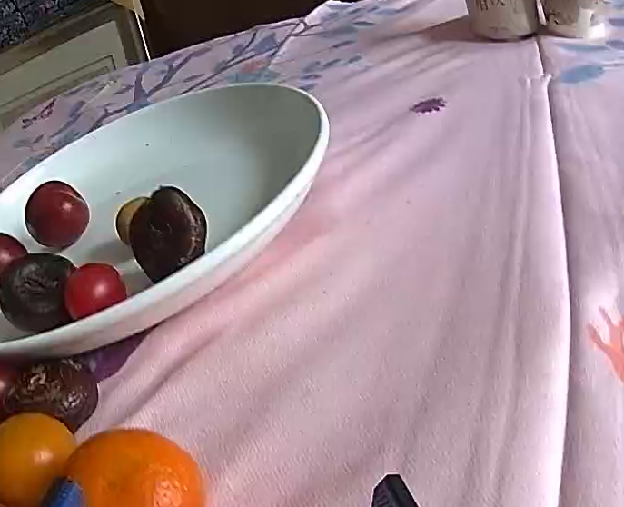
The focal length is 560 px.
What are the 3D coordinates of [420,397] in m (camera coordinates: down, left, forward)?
(0.046, -0.036, 0.178)

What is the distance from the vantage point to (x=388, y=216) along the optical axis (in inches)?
10.59

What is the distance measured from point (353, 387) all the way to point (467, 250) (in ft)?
0.27

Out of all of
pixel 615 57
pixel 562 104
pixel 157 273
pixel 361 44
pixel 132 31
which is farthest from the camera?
pixel 132 31

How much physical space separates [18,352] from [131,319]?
2.09 inches

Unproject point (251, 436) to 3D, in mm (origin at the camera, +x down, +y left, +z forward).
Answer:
(62, 20, 184)

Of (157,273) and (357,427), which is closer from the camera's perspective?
(357,427)

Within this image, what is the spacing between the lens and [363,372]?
0.637ft

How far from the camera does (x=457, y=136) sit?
1.048ft

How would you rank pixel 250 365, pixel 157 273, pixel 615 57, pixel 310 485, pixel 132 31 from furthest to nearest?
pixel 132 31 → pixel 615 57 → pixel 157 273 → pixel 250 365 → pixel 310 485

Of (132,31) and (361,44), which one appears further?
(132,31)

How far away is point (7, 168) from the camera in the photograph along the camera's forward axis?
1.802 ft

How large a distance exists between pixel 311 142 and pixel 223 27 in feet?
3.61

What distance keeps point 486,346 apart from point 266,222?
100 millimetres

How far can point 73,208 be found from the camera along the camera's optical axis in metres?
0.31

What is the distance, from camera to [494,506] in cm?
13.9

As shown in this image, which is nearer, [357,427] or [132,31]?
[357,427]

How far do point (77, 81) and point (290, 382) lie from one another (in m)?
1.36

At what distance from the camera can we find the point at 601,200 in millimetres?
234

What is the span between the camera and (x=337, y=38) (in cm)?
55.5

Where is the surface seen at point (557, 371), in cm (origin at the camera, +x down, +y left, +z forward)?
(3.6, -8.3, 17.1)

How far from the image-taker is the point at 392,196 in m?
0.28

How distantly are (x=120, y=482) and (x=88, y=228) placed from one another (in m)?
0.24
